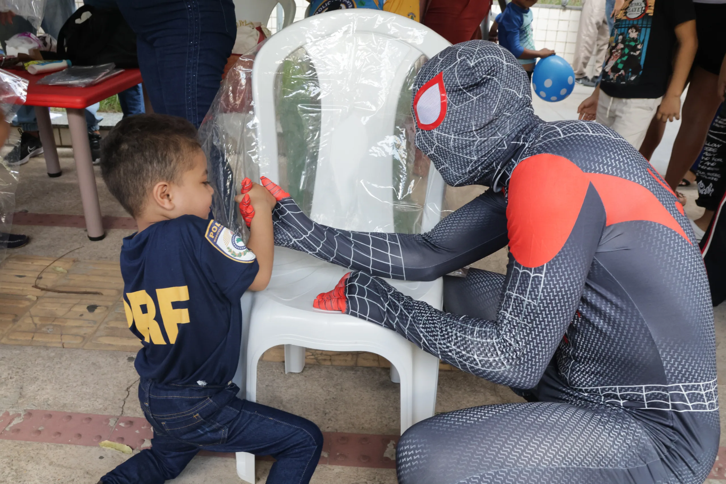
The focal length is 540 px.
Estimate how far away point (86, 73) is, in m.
2.301
